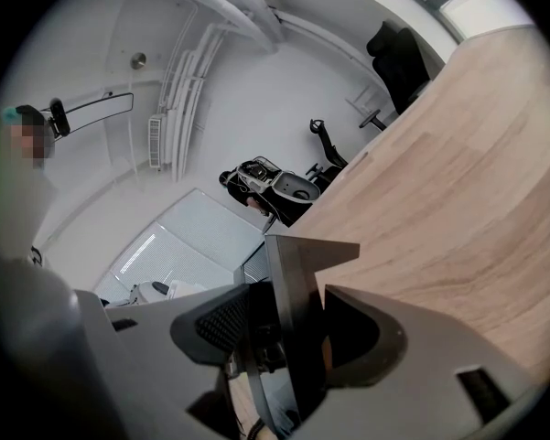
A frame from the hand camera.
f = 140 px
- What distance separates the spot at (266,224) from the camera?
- Close to 1.992 metres.
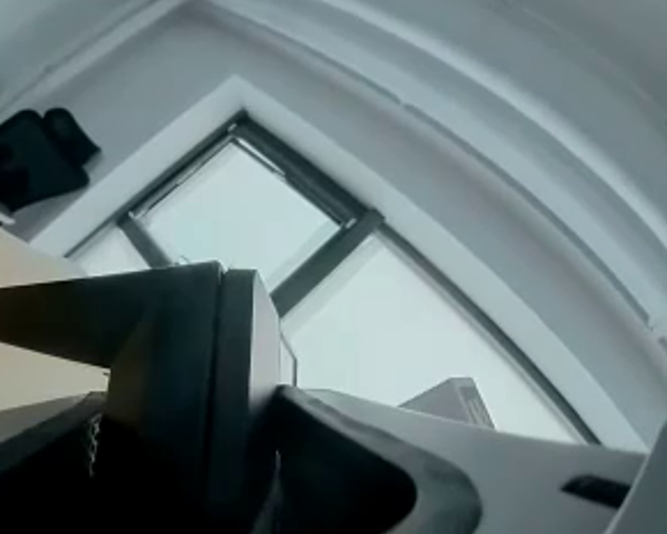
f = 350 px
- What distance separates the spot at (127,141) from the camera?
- Close to 1.386 metres.
